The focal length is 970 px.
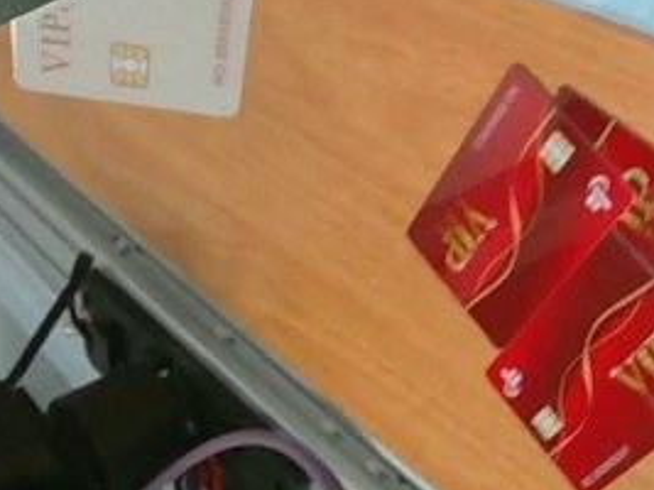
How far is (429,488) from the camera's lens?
0.39 meters

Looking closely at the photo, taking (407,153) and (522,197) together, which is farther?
(407,153)

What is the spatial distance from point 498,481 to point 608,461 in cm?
5.5

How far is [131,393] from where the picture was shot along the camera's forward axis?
488 millimetres

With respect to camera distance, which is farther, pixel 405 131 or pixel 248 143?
pixel 248 143

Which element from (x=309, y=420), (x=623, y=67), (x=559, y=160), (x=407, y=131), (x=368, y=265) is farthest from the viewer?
(x=309, y=420)

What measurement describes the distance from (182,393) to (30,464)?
9.3cm

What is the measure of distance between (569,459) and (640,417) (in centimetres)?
3.7

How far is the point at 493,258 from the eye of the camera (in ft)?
1.03

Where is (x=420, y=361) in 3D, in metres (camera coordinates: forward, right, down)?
(0.362, 0.035, 0.043)

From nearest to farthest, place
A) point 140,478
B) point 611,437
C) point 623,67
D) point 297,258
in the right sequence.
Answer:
point 623,67 < point 611,437 < point 297,258 < point 140,478

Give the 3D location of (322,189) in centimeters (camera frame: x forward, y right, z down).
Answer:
(37.4, -0.2, -2.2)

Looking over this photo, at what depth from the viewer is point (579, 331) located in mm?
295

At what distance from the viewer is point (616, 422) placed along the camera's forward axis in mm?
296

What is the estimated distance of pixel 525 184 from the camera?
0.29 m

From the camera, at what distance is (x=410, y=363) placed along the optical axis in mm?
367

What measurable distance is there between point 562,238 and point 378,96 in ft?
0.28

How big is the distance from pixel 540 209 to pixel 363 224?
8.7 cm

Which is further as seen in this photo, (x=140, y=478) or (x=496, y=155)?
(x=140, y=478)

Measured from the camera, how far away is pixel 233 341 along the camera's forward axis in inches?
18.51

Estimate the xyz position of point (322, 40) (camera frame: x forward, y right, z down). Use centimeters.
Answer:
(34.5, -0.2, -7.4)

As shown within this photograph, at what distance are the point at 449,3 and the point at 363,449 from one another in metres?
0.20

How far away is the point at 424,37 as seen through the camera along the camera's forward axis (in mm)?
306
